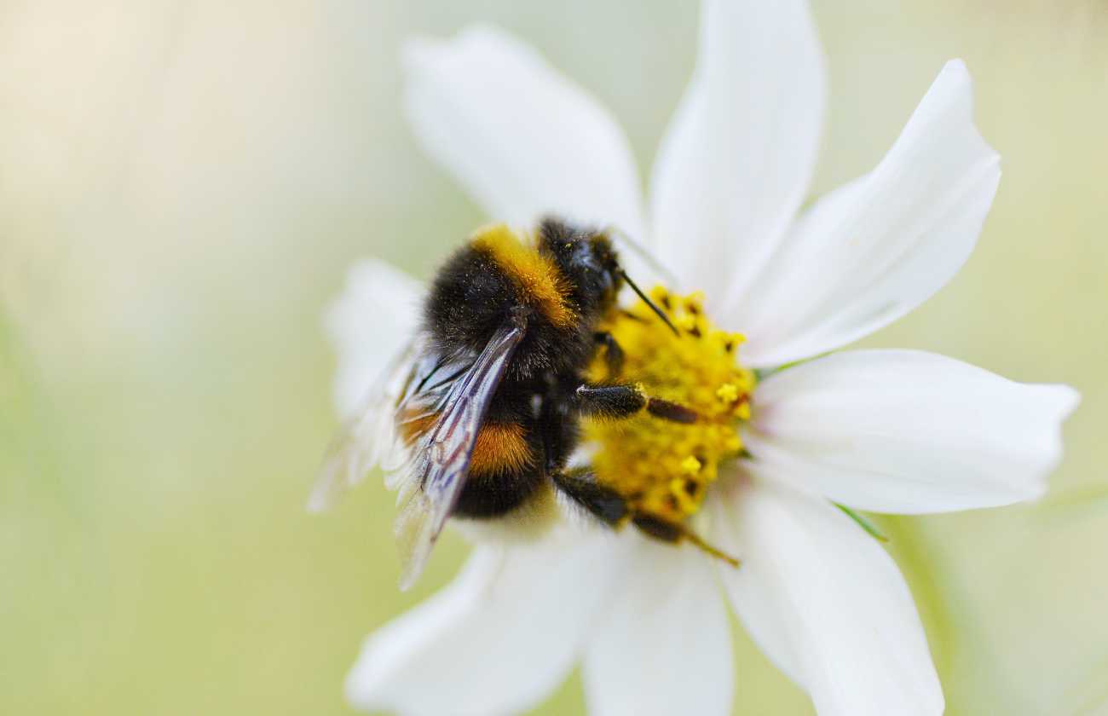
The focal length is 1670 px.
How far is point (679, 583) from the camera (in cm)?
9.4
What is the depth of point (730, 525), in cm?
9.1
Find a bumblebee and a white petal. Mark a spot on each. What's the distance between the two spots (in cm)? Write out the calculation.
Bumblebee: at (506, 391), depth: about 8.5 cm
White petal: at (908, 432), depth: about 8.0 cm
Gap across the image: about 2.0 cm
Depth gap = 8.5 - 8.0 = 0.5 cm
Straight-line distance = sqrt(gap across the image^2 + depth gap^2) = sqrt(2.0^2 + 0.5^2) = 2.1 cm
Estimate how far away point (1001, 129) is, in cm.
10.7
